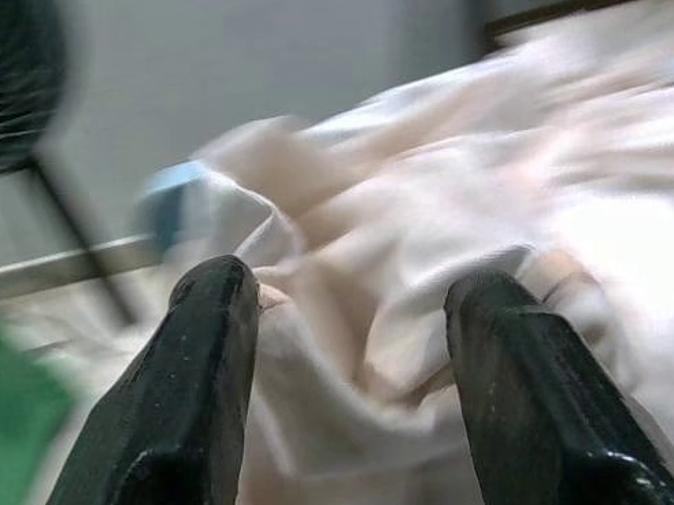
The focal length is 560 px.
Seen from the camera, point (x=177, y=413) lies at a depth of 2 inches.
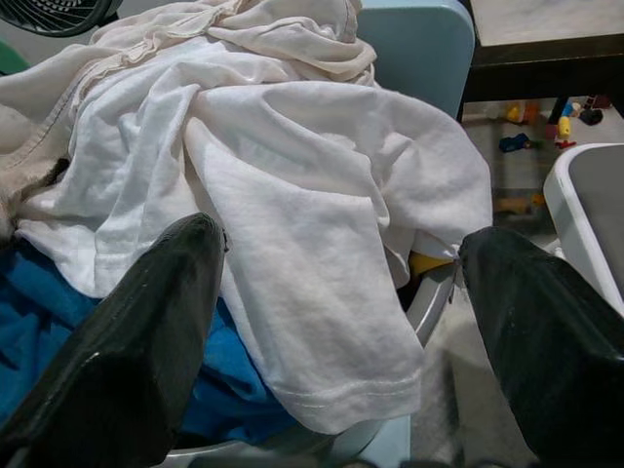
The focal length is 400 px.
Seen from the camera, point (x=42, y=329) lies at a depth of 7 inches.
